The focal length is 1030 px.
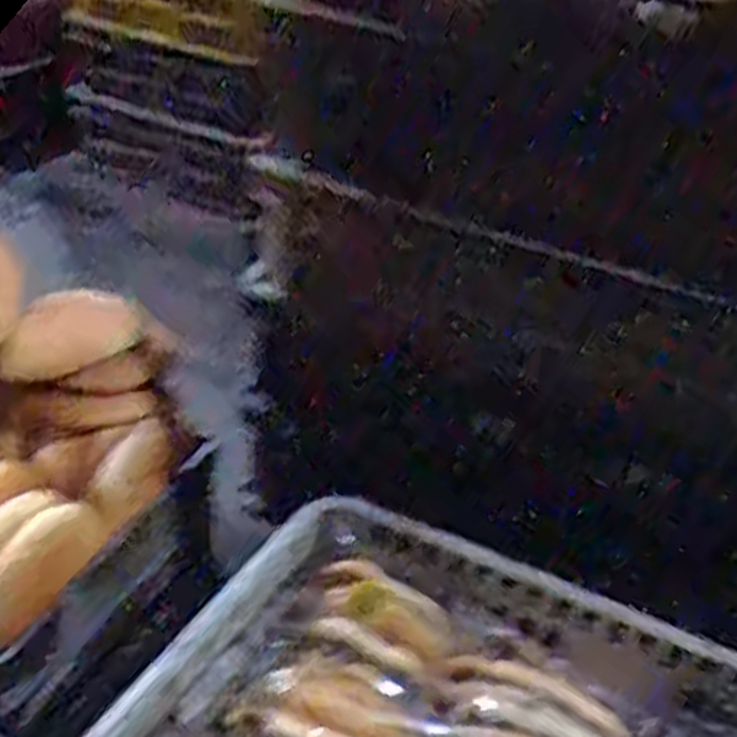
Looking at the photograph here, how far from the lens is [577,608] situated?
0.902 meters

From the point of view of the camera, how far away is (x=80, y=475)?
93.0 cm

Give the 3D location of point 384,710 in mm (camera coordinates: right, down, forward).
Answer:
(13, 280, 835)

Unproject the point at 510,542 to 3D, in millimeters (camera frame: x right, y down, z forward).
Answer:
(131, 161, 958)

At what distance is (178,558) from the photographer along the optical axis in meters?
0.988

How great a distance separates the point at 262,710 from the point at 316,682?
0.056 m

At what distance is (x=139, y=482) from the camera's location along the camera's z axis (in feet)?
3.143

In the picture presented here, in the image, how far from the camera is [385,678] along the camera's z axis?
86.1 centimetres

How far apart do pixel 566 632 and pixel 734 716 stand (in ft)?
0.492

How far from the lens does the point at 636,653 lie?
881 millimetres

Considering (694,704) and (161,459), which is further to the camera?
(161,459)

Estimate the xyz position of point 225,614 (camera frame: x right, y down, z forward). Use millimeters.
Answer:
(-125, 215, 890)

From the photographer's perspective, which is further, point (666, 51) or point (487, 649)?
point (487, 649)

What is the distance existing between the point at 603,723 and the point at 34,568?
1.646ft

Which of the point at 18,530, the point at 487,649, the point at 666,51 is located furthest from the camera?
the point at 487,649

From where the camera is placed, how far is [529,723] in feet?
2.725

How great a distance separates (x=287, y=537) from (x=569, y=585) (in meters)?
0.258

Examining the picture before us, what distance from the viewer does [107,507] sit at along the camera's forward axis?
3.086ft

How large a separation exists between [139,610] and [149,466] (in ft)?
0.442

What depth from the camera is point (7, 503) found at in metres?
0.822

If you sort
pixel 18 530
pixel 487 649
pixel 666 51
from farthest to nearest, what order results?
pixel 487 649 → pixel 18 530 → pixel 666 51

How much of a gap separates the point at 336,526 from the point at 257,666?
16.2cm

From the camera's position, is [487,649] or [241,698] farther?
[487,649]
